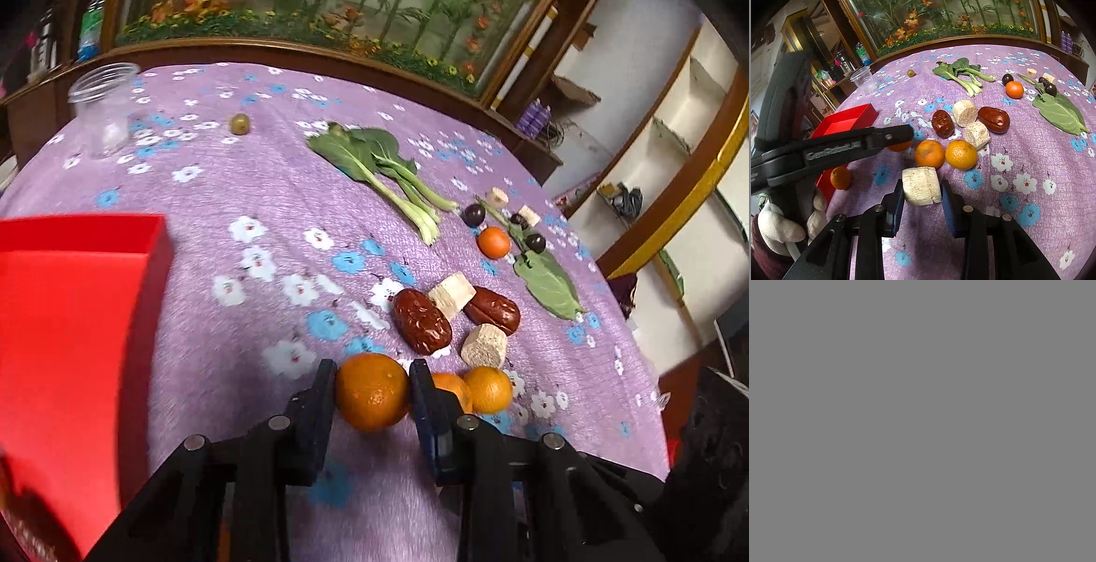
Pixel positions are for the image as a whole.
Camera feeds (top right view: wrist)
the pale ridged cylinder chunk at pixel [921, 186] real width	3.2 cm
